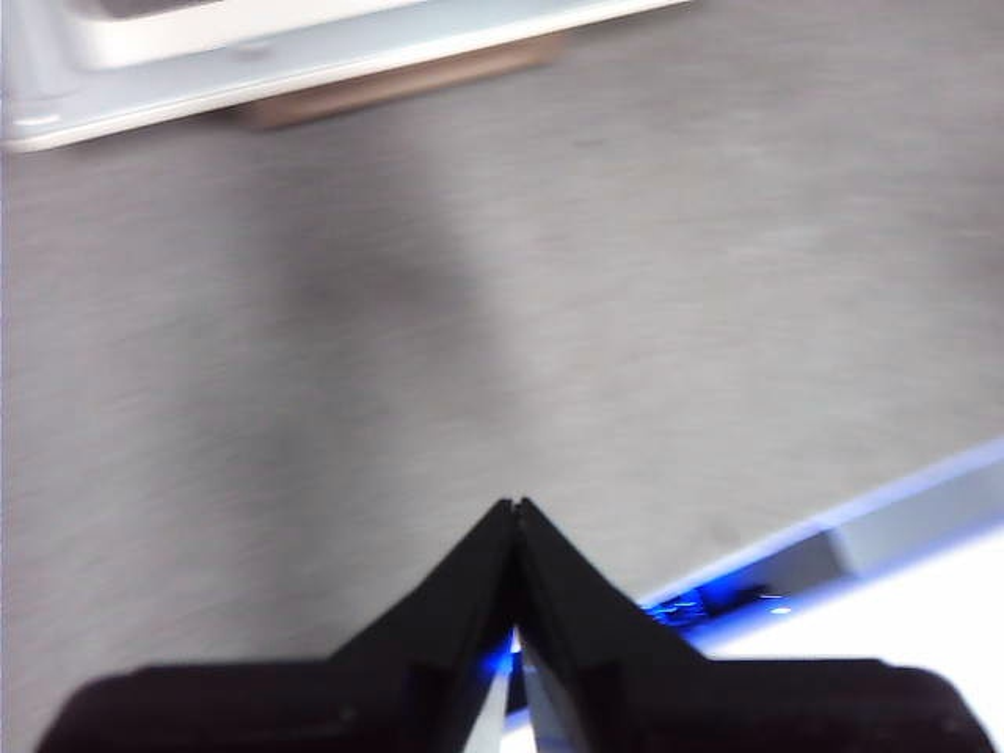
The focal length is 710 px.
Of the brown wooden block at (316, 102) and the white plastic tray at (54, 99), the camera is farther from the brown wooden block.
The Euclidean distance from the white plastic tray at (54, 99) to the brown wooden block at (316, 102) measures 0.095 meters.
